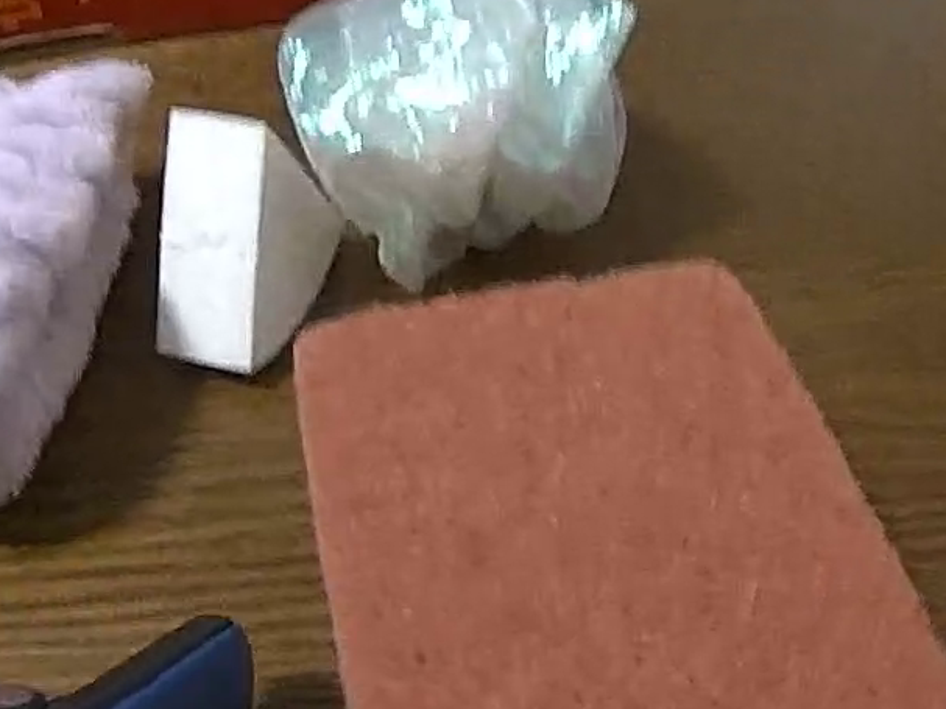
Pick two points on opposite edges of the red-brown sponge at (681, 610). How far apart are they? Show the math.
Physical span ≈ 6.7 cm
Edge pixels: (337, 668), (906, 573)
Apparent span = √((906 - 337)² + (668 - 573)²) = 577 px
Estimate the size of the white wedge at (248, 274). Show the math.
Physical span ≈ 4.4 cm
Edge pixels: (243, 376), (258, 119)
Apparent span = √((258 - 243)² + (376 - 119)²) = 257 px
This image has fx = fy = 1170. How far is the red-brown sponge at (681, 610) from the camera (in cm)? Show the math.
Depth = focal length · physical span / apparent span = 1170 · 6.7 / 577 = 13.6 cm
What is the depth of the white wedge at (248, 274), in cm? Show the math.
Depth = focal length · physical span / apparent span = 1170 · 4.4 / 257 = 20.0 cm
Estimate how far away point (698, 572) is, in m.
0.136
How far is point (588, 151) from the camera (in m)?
0.205
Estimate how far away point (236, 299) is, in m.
0.191
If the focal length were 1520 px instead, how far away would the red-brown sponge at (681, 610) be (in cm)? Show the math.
Depth = focal length · physical span / apparent span = 1520 · 6.7 / 577 = 17.6 cm
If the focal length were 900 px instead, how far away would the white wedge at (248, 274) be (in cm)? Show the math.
Depth = focal length · physical span / apparent span = 900 · 4.4 / 257 = 15.4 cm
